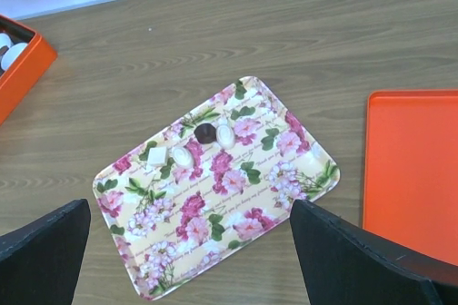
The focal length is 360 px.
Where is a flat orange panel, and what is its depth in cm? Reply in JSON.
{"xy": [424, 169], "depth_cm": 41.1}
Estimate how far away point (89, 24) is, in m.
0.715
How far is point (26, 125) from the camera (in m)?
0.657
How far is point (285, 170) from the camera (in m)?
0.463
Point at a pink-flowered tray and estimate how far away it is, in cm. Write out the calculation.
Pixel: (165, 250)
Edge pixels: (116, 244), (301, 124)
Apparent size = √((301 - 116)² + (244 - 124)²) = 221 px
Real size ≈ 29.8 cm
Depth = focal length × real size / apparent size = 360 × 29.8 / 221 = 48.5 cm
